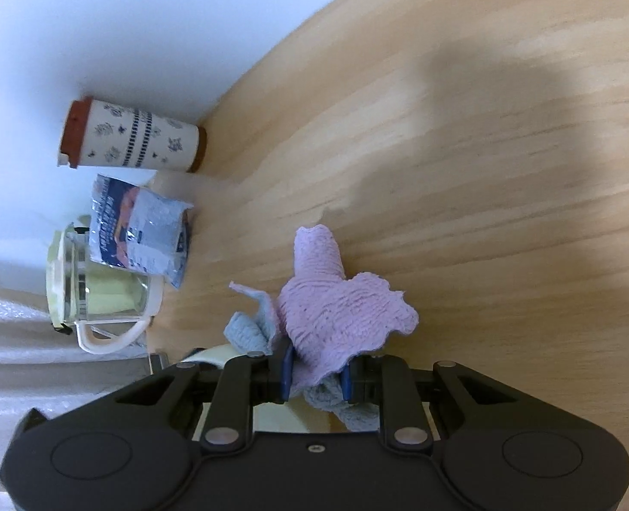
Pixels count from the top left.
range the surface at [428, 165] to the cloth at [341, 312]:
4.0 inches
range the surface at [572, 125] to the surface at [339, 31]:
7.6 inches
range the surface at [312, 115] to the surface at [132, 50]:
8.4 inches
